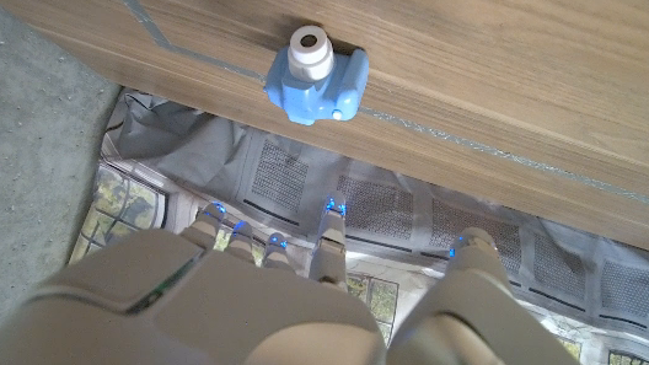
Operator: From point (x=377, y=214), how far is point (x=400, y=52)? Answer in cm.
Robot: 39.0 cm.
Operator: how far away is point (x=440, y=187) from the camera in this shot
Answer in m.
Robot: 0.624 m.
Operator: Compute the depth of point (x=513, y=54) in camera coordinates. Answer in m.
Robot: 0.192 m.
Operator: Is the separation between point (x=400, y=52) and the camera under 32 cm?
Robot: Yep.
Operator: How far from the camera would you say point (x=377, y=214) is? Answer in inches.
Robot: 22.6 in.
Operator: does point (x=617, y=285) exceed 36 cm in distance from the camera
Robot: Yep.
